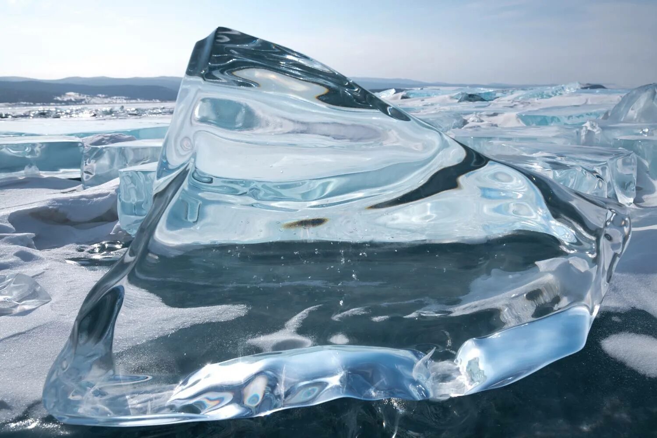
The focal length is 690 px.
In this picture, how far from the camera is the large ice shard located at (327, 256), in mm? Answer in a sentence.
From the viewpoint of this photo, the large ice shard located at (327, 256) is 919 mm away.
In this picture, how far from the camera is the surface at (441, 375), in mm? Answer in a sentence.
From the viewpoint of this photo, the surface at (441, 375) is 776 mm away.
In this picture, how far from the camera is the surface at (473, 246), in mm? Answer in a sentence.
From the viewpoint of this photo, the surface at (473, 246) is 921 mm away.
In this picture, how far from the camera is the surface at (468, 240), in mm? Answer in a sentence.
From the viewpoint of this photo, the surface at (468, 240) is 920 mm away.
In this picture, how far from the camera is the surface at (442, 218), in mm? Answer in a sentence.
From the viewpoint of this photo, the surface at (442, 218) is 917 mm away.
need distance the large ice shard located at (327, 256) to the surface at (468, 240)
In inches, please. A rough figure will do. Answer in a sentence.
A straight line from the large ice shard located at (327, 256) to the surface at (468, 240) would be 7 in long.
